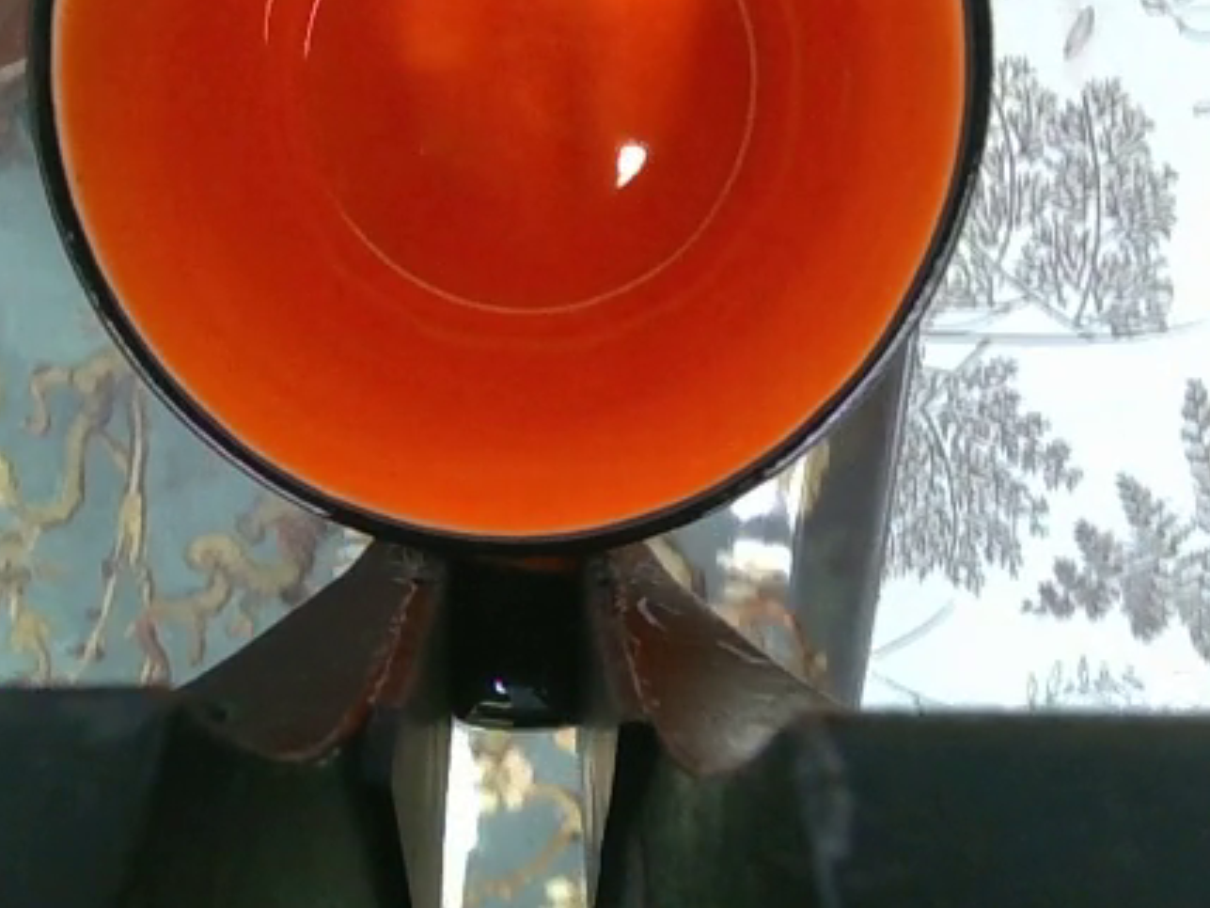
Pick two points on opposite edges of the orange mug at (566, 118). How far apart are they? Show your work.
True size ≈ 8.6 cm
Edge pixels: (38, 118), (985, 118)
Size in the image = 985 − 38 = 947 px
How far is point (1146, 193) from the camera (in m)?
0.19
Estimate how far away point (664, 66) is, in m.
0.14
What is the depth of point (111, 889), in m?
0.04
